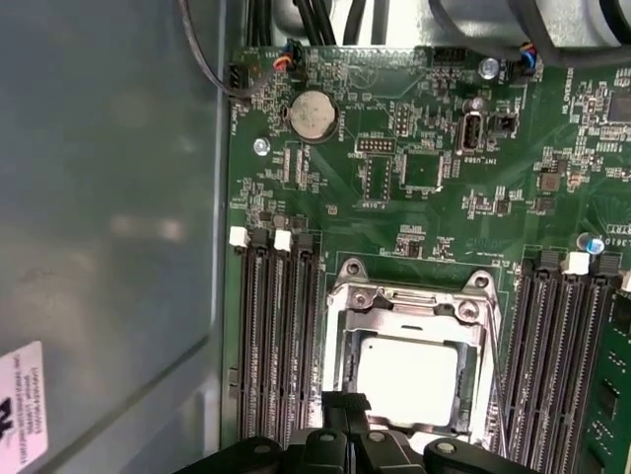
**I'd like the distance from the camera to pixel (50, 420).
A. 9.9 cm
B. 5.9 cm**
A

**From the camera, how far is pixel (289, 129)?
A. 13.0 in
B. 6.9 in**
B

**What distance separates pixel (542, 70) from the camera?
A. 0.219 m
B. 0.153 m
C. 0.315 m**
B

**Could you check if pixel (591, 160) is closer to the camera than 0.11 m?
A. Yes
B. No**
B

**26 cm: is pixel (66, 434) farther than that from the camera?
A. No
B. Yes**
A

